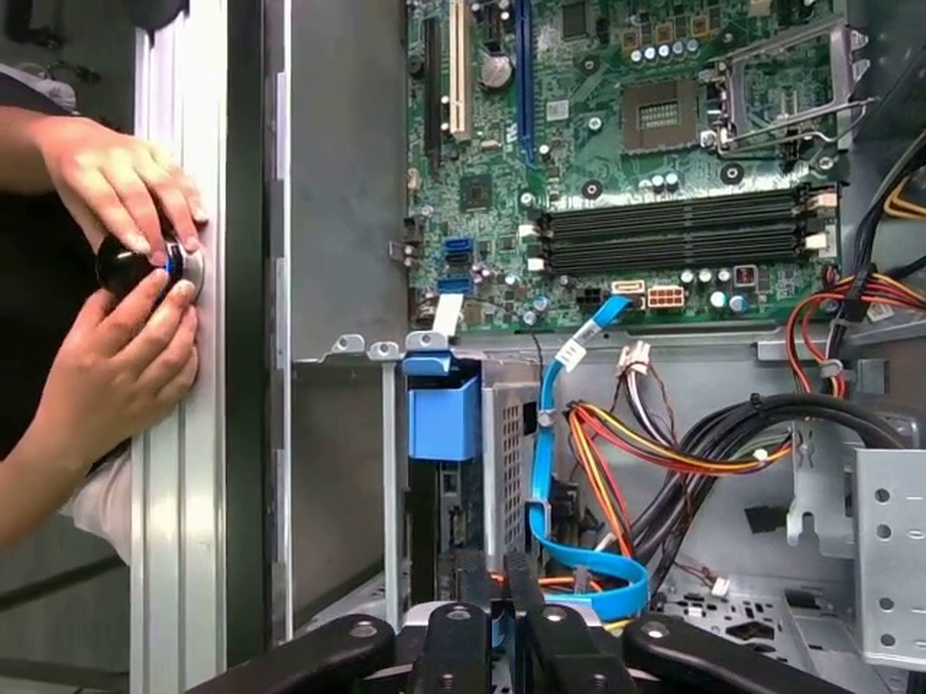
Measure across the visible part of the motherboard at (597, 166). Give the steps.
True size ≈ 24.5 cm
Edge pixels: (410, 166), (841, 166)
Size in pixels = 841 - 410 = 431 px
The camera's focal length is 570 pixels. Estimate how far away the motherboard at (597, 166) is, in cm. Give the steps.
Depth = focal length * true size / size in pixels = 570 * 24.5 / 431 = 32.4 cm
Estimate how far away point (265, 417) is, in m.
0.223
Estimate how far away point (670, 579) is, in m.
0.322
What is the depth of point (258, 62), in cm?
22.6
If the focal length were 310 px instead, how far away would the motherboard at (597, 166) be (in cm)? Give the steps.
Depth = focal length * true size / size in pixels = 310 * 24.5 / 431 = 17.6 cm
